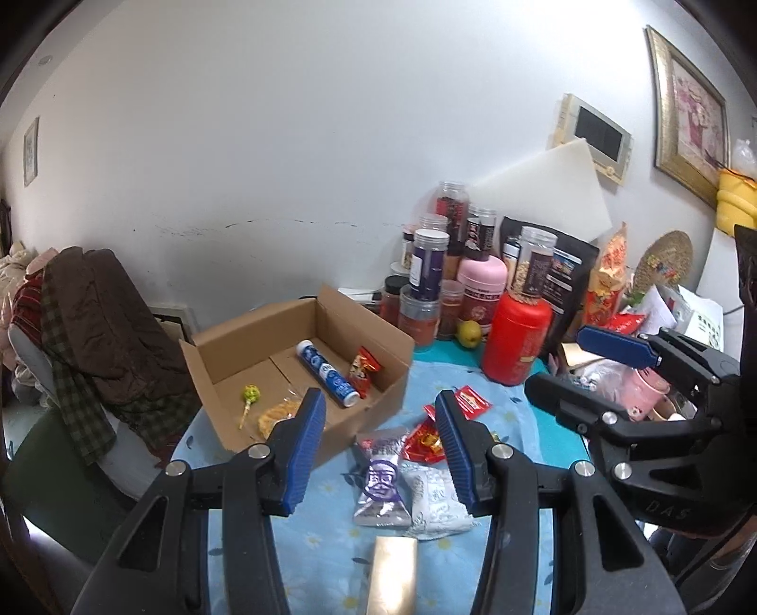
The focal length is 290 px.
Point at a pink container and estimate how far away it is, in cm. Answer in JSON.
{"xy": [485, 278], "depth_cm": 54.5}
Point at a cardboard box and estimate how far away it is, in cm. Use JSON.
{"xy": [250, 349], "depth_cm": 46.6}
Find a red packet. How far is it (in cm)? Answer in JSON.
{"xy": [471, 402], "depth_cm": 42.7}
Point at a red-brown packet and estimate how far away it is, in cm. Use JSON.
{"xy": [364, 366], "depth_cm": 43.9}
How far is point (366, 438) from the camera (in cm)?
34.8
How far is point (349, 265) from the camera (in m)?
0.711
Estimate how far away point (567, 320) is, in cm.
47.6
